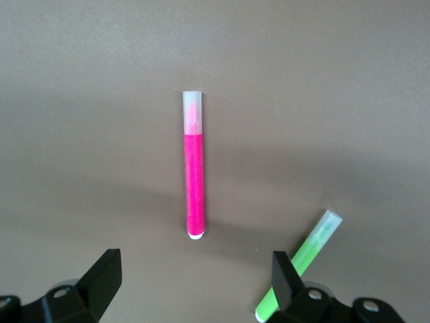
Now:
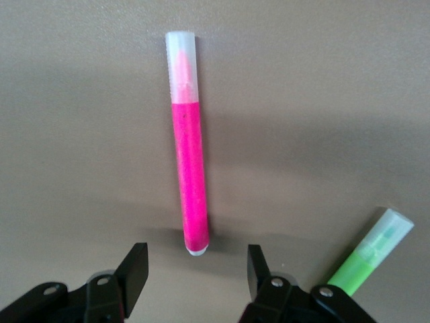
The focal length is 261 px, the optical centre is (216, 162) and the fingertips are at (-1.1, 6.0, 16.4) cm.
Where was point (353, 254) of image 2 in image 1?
[305, 242]
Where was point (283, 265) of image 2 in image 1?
[256, 250]
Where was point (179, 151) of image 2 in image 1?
[187, 165]
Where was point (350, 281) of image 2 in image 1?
[304, 261]
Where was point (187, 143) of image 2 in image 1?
[193, 160]
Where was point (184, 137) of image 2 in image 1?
[191, 156]
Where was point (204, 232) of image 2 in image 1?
[202, 223]
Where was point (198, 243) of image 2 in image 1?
[197, 230]
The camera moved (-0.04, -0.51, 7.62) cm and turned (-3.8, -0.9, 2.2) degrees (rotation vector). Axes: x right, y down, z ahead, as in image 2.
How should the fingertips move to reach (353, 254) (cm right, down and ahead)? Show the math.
In image 1: (305, 242)
Lens distortion: small
With the camera's turn undone = (305, 242) rotated by (3.8, 0.9, -2.2) degrees = (311, 220)
Shift in x = 311 − 353 = -42 px
Pixels from centre = 311 − 216 = 95 px
Depth = (focal length × move right − pixels from centre × move ahead) ÷ shift = (261 × (-0.04) − 95 × 7.62) ÷ (-42) = (-10.44 − 723.9) ÷ (-42) = -734.34 ÷ (-42) = 17.5 cm
Right of the camera = (x − centre x) × depth ÷ focal length = (353 − 216) × 17.5 ÷ 261 = 9.2 cm
Down from the camera = (y − centre y) × depth ÷ focal length = (254 − 162) × 17.5 ÷ 261 = 6.2 cm
Offset = (right, down, depth) − fingertips = (9.2, 6.2, 17.5) − (-1.1, 6.0, 16.4) = (10.3, 0.2, 1.1) cm
If I closed now, would that point be between the fingertips? no
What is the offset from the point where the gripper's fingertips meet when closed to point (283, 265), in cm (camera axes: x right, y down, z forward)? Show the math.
In image 1: (256, 250)
Lens distortion: small
With the camera's turn undone = (256, 250) rotated by (3.8, 0.9, -2.2) degrees = (262, 230)
Shift in y = 230 − 265 = -35 px
Pixels from centre = 230 − 162 = 68 px
Depth = (focal length × move down − pixels from centre × move ahead) ÷ shift = (261 × (-0.51) − 68 × 7.62) ÷ (-35) = (-133.11 − 518.16) ÷ (-35) = -651.27 ÷ (-35) = 18.6 cm
Right of the camera = (x − centre x) × depth ÷ focal length = (283 − 216) × 18.6 ÷ 261 = 4.8 cm
Down from the camera = (y − centre y) × depth ÷ focal length = (265 − 162) × 18.6 ÷ 261 = 7.3 cm
Offset = (right, down, depth) − fingertips = (4.8, 7.3, 18.6) − (-1.1, 6.0, 16.4) = (5.9, 1.3, 2.2) cm
If I closed now, would that point be between the fingertips? no
